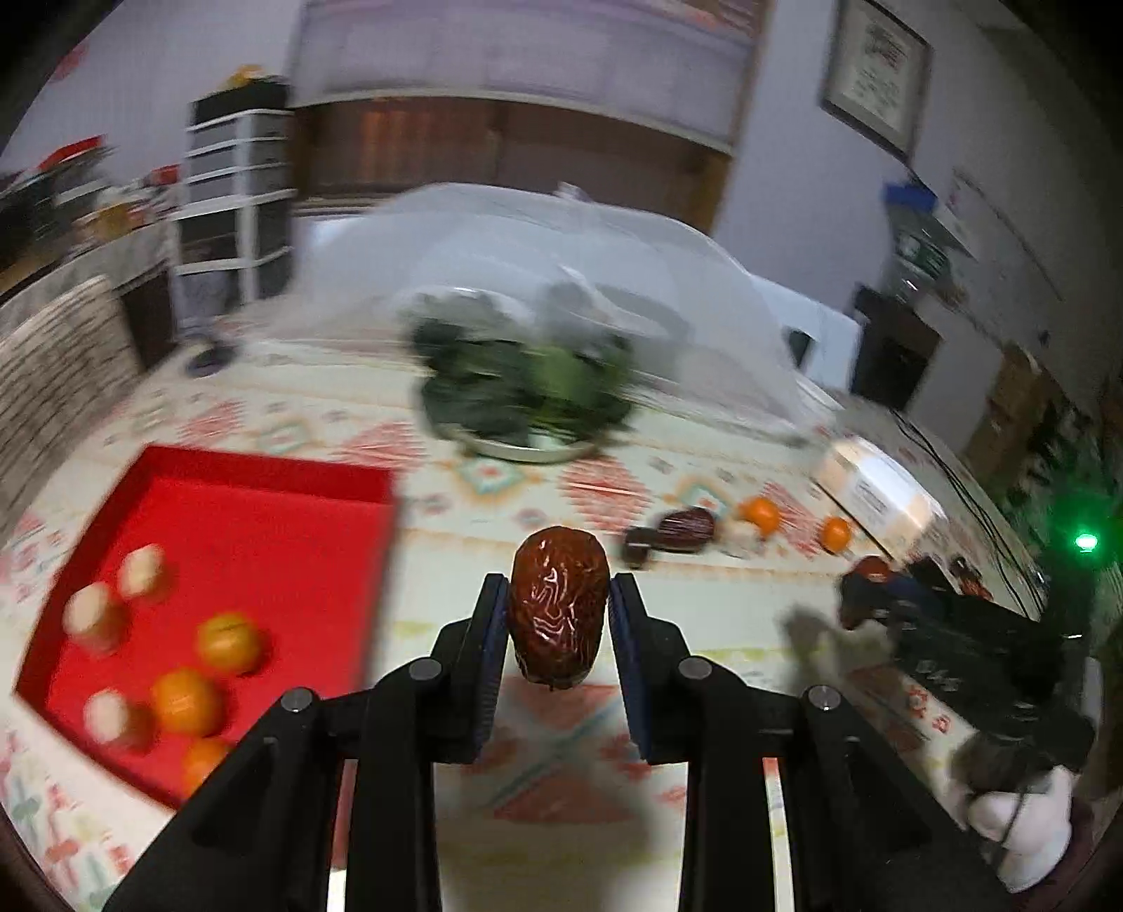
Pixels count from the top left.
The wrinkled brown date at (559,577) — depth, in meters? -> 0.109
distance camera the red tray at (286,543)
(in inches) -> 9.3
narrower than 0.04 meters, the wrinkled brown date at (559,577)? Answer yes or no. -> Yes.
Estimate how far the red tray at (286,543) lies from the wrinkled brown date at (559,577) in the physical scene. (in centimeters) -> 22.0
